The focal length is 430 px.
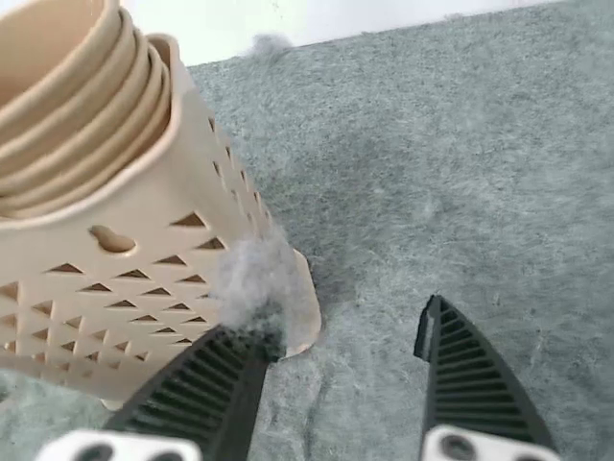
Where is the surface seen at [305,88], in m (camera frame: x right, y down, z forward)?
(-0.010, -0.118, 0.359)

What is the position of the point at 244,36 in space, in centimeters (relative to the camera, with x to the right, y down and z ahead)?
(-6.6, -17.6, 39.3)

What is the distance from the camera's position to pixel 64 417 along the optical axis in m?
0.270

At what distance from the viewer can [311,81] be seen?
1.189 ft

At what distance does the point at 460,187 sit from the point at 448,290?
70mm

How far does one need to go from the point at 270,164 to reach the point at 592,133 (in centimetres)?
21.4

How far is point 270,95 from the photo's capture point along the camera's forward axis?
36.8 centimetres

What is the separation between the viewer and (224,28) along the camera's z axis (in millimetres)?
388

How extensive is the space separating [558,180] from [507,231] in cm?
4.6

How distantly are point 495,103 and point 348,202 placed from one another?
12.2 cm

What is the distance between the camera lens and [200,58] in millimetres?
417

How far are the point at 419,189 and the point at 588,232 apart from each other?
96 mm

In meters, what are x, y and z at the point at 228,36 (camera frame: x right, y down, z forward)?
(-0.080, -0.177, 0.394)

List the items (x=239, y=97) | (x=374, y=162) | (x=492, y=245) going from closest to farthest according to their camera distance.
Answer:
(x=492, y=245)
(x=374, y=162)
(x=239, y=97)

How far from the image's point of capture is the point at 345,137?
320mm

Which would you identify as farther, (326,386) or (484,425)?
(326,386)

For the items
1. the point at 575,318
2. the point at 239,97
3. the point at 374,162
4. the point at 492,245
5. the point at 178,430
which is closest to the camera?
the point at 178,430

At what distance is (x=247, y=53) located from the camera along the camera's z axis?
1.330ft

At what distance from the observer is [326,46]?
0.379m

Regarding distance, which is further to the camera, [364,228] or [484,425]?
[364,228]

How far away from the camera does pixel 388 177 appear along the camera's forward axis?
0.957ft

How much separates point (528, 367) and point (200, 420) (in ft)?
0.600

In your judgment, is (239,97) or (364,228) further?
(239,97)
